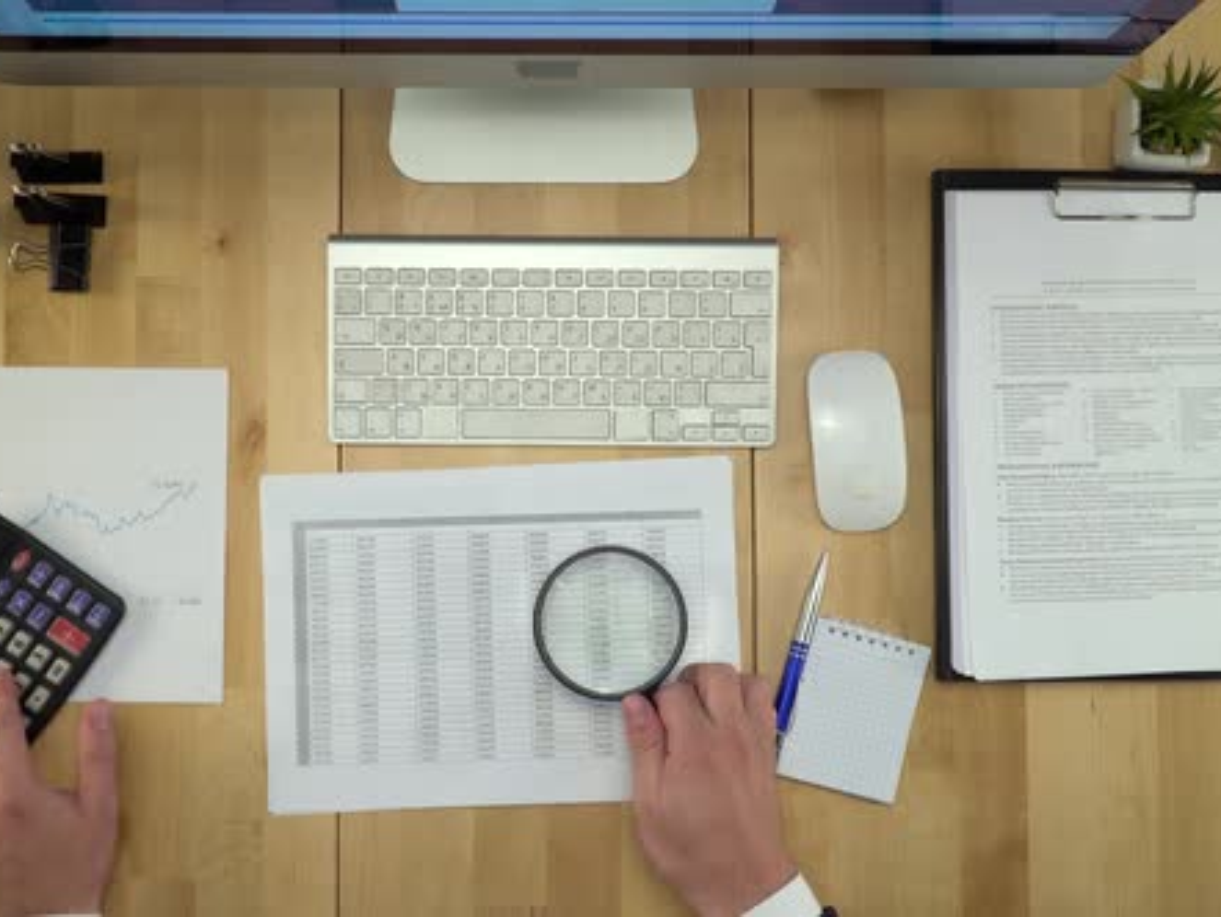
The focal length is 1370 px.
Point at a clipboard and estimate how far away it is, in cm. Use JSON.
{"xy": [1103, 208], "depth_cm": 85.3}
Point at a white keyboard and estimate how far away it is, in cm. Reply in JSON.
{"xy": [553, 343], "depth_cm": 85.6}
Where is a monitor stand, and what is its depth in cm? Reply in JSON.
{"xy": [542, 133], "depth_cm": 85.9}
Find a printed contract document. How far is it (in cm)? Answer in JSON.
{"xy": [1117, 440], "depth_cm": 85.6}
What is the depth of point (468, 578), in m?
0.863
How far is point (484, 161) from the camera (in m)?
0.863
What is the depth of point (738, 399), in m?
0.860
